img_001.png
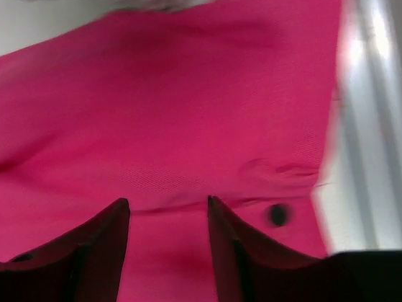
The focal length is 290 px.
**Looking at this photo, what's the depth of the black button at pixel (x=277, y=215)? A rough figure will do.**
25 cm

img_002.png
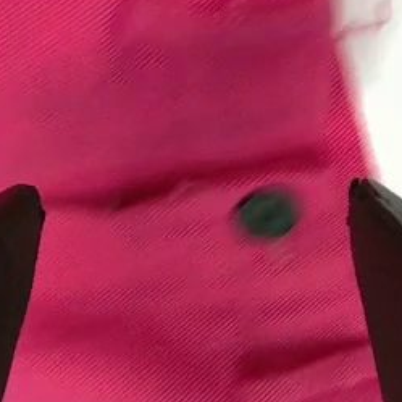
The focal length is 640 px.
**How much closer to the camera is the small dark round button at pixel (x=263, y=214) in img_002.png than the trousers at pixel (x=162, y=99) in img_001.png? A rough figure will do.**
4 cm

